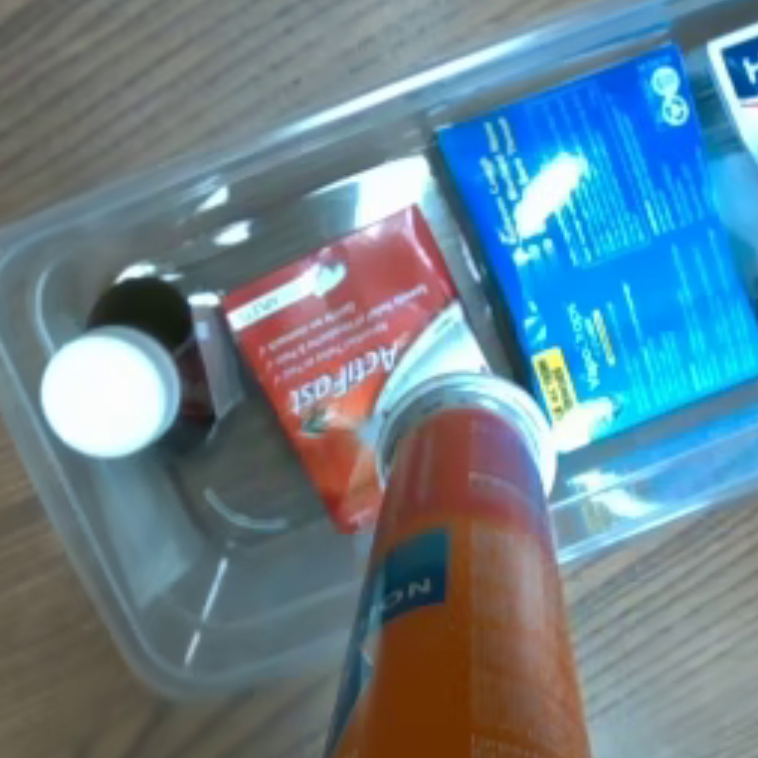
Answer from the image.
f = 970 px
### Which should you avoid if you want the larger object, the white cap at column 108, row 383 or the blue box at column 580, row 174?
The white cap.

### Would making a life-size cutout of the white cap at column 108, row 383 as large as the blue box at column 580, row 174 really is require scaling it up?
Yes.

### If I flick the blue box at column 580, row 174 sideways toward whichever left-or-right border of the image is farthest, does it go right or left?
Left.

